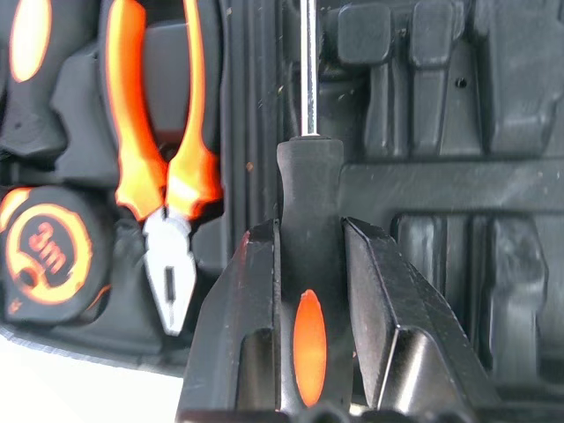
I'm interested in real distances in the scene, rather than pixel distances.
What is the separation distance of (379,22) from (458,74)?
31 millimetres

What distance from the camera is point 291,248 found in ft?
0.29

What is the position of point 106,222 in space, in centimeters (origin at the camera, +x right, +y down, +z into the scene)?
(-7.7, 0.5, 15.3)

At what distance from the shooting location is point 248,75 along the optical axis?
122 mm

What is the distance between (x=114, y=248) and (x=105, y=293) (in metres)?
0.02

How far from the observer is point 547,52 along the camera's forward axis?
0.10 metres

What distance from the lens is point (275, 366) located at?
6.1 cm

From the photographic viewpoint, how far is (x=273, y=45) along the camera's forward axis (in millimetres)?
119

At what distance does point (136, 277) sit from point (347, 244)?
102mm

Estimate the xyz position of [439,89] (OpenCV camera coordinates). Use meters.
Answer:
(0.051, -0.040, 0.113)

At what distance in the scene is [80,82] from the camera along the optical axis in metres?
0.15

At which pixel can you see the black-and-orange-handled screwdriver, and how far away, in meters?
(307, 176), 0.090 meters

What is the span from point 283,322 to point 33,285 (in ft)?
0.46

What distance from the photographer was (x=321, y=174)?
0.09 m

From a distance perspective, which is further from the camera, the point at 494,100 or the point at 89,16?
the point at 89,16

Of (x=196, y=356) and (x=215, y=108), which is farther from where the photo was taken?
(x=215, y=108)

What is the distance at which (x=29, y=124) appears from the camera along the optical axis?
0.512 ft

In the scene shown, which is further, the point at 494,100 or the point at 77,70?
the point at 77,70
